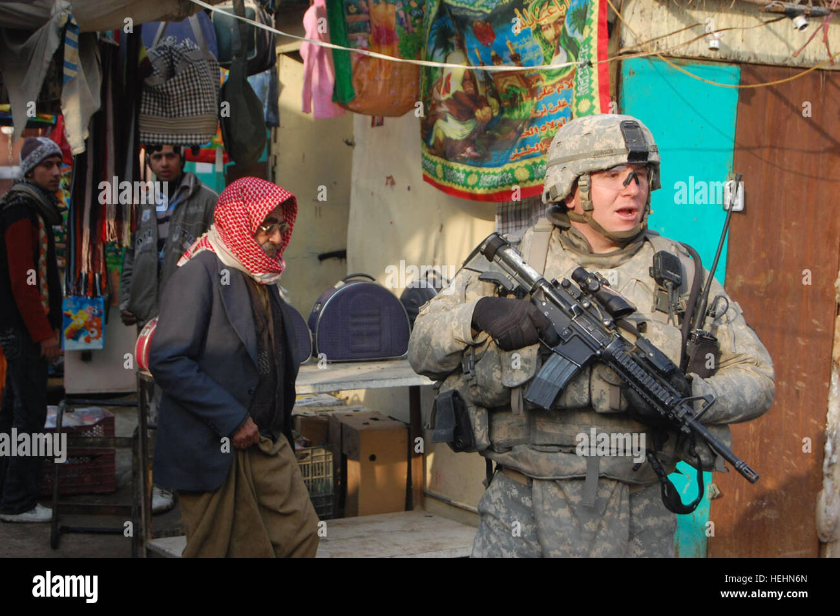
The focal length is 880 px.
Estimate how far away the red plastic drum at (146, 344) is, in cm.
388.9
